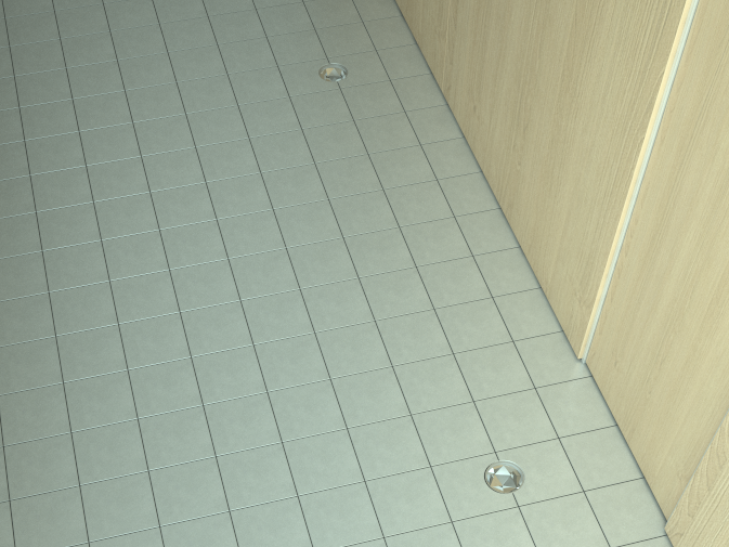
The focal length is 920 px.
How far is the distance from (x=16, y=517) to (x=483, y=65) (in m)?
3.43

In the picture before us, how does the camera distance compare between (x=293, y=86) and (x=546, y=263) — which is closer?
(x=546, y=263)

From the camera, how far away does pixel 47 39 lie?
268 inches

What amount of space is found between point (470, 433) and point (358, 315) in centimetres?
95

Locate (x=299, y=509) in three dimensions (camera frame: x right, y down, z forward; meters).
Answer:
(-0.30, 1.03, 4.13)

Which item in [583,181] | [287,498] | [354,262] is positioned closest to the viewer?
[287,498]

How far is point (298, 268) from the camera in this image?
5.29 m

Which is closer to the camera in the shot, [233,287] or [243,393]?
[243,393]

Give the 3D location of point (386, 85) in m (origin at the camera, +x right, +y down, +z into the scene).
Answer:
(0.13, -1.09, 6.49)

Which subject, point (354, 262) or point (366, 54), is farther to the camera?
point (366, 54)

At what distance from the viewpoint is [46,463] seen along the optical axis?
431 cm

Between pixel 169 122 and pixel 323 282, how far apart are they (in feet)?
5.37

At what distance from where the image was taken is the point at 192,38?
6.84 metres

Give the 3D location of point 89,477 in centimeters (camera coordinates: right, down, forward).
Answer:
(-129, 90, 426)

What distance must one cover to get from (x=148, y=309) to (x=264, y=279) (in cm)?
64

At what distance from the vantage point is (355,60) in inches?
263

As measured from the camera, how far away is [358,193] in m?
5.74

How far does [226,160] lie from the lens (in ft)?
19.5

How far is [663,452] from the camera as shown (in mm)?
4076

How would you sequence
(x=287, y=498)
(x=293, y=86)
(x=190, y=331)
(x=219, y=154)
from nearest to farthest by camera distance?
(x=287, y=498)
(x=190, y=331)
(x=219, y=154)
(x=293, y=86)

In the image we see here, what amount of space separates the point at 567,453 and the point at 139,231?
8.81 ft

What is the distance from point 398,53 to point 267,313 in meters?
2.38

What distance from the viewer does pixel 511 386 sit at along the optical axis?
15.4 feet
